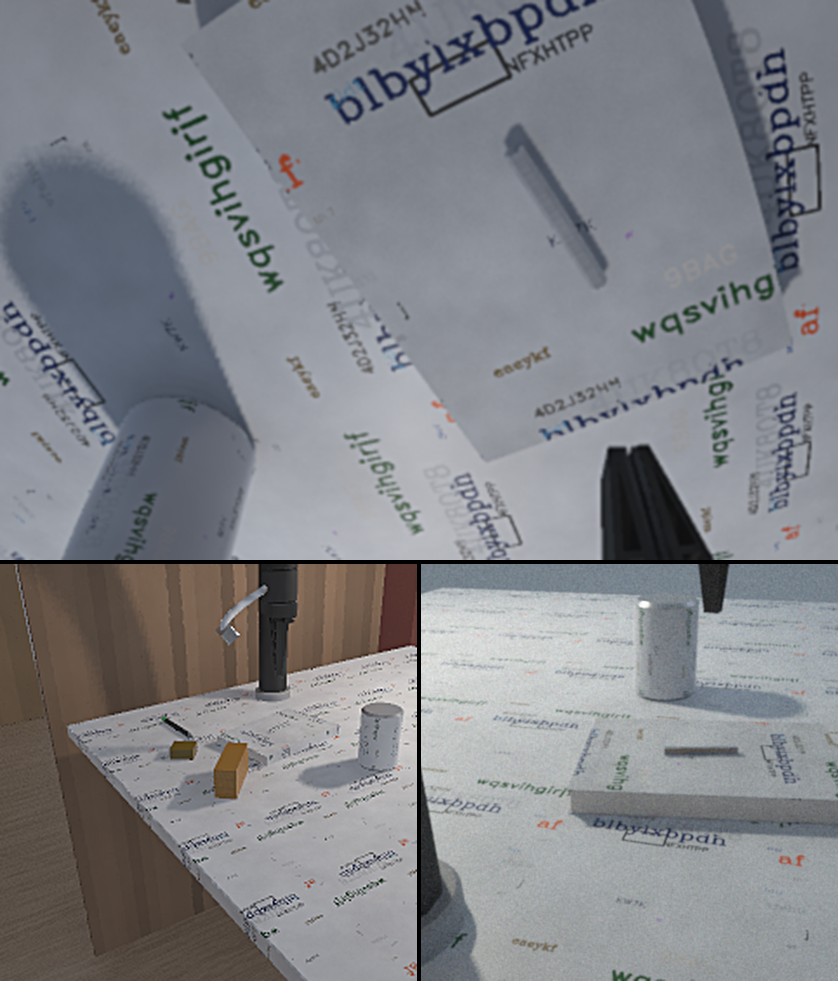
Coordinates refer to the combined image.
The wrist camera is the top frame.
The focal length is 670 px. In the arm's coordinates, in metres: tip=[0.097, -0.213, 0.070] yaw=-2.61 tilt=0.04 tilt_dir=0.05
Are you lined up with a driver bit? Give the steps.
Driver bit: pixel (556, 216)
Where the gripper would land: (557, 216)
Error right in the image ~ -0.001 m
Error up in the image ~ -0.001 m
Image right, in the arm's axes = (cos(yaw), sin(yaw)) = (cos(-2.61), sin(-2.61)) = (-0.862, -0.507)
Image up, in the arm's axes = (-sin(yaw), cos(yaw)) = (0.507, -0.862)
Move = error right * image right + error up * image up = -0.001 * (-0.862, -0.507) + (-0.001) * (0.507, -0.862) = (0.000, 0.001) m
New position = tip + move = (0.097, -0.213) + (0.000, 0.001) = (0.097, -0.212) m
Distance to move = sqrt(0.000**2 + 0.001**2) = 0.001 m
Lined up (within 0.02 m)? 0.001 < 0.02, so yes
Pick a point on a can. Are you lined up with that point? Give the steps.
Can: pixel (158, 532)
Where the gripper would land: (557, 216)
Error right in the image ~ -0.157 m
Error up in the image ~ -0.105 m
Image right, in the arm's axes = (cos(yaw), sin(yaw)) = (cos(-2.61), sin(-2.61)) = (-0.862, -0.507)
Image up, in the arm's axes = (-sin(yaw), cos(yaw)) = (0.507, -0.862)
Move = error right * image right + error up * image up = -0.157 * (-0.862, -0.507) + (-0.105) * (0.507, -0.862) = (0.082, 0.170) m
New position = tip + move = (0.097, -0.213) + (0.082, 0.170) = (0.179, -0.043) m
Distance to move = sqrt(0.082**2 + 0.170**2) = 0.189 m
Lined up (within 0.02 m)? 0.189 >= 0.02, so no
